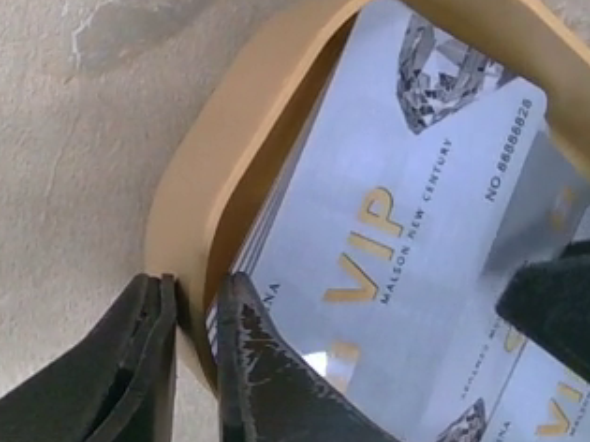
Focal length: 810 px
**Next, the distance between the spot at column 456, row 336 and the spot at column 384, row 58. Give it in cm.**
6.5

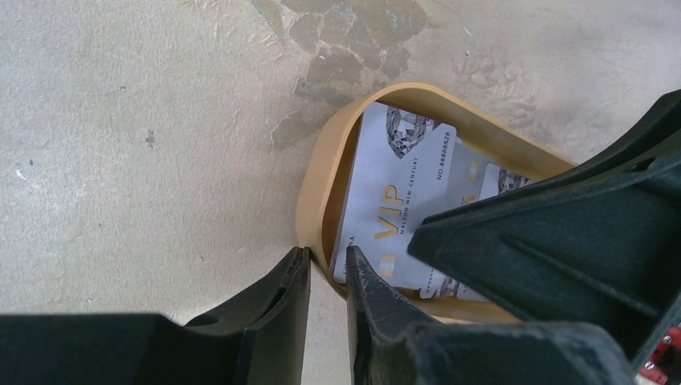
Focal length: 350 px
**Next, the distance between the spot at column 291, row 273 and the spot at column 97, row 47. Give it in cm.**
12.0

